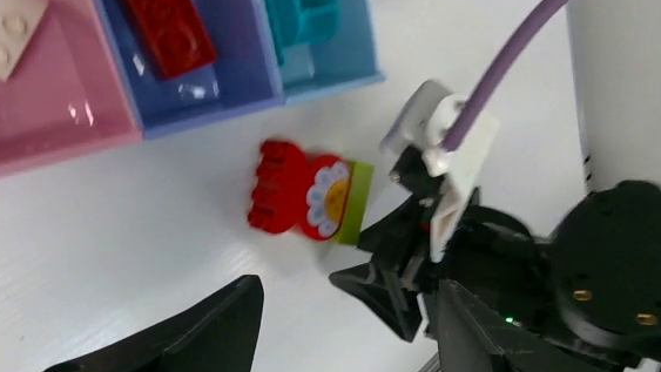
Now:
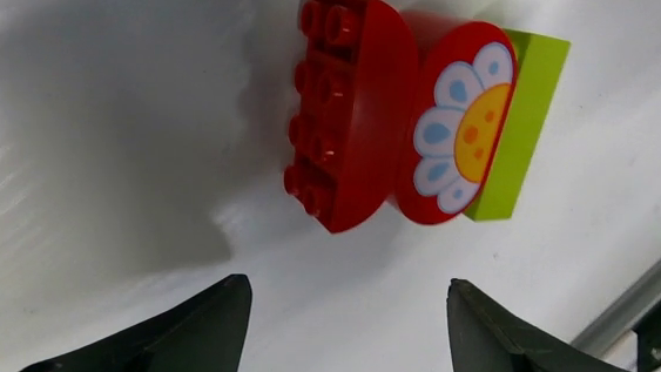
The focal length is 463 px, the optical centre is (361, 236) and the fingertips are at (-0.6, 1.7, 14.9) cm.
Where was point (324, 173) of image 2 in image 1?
[267, 209]
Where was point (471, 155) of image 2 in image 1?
[333, 209]
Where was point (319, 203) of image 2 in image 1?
[265, 221]
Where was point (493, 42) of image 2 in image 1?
[339, 161]
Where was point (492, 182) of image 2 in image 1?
[345, 224]
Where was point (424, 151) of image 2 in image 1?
[311, 204]
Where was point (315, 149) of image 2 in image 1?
[263, 200]
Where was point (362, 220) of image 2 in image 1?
[284, 230]
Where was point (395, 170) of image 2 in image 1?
[298, 211]
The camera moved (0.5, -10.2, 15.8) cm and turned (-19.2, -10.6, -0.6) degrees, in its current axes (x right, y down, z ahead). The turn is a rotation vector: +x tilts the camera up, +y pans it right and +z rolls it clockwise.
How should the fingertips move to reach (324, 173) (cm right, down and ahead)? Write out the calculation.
In image 1: (267, 209)
Lens distortion: small
Without the rotation = (267, 209) rotated by (19.2, 10.6, 0.6) degrees = (352, 45)
Disparity in y = 45 - 173 = -128 px
Pixels from centre = 45 - 236 = -191 px
Depth = (focal length × move down - pixels from centre × move ahead) / disparity = (463 × (-10.2) - (-191) × 15.8) / (-128) = (-4722.6 - (-3017.8)) / (-128) = -1704.8 / (-128) = 13.3 cm
Right of the camera = (x - centre x) × depth / focal length = (324 - 361) × 13.3 / 463 = -1.1 cm
Down from the camera = (y - centre y) × depth / focal length = (173 - 236) × 13.3 / 463 = -1.8 cm
From the fingertips = (right, down, depth) - fingertips = (-1.1, -1.8, 13.3) - (-0.6, 1.7, 14.9) = (-0.5, -3.5, -1.6) cm
Between the fingers? no
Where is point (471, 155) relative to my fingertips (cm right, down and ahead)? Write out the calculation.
In image 1: (333, 209)
Lens distortion: small
Without the rotation = (333, 209) rotated by (19.2, 10.6, 0.6) degrees = (422, 43)
Disparity in y = 43 - 155 = -112 px
Pixels from centre = 43 - 236 = -193 px
Depth = (focal length × move down - pixels from centre × move ahead) / disparity = (463 × (-10.2) - (-193) × 15.8) / (-112) = (-4722.6 - (-3049.4)) / (-112) = -1673.2 / (-112) = 14.9 cm
Right of the camera = (x - centre x) × depth / focal length = (471 - 361) × 14.9 / 463 = 3.5 cm
Down from the camera = (y - centre y) × depth / focal length = (155 - 236) × 14.9 / 463 = -2.6 cm
From the fingertips = (right, down, depth) - fingertips = (3.5, -2.6, 14.9) - (-0.6, 1.7, 14.9) = (4.1, -4.3, 0.0) cm
Between the fingers? no
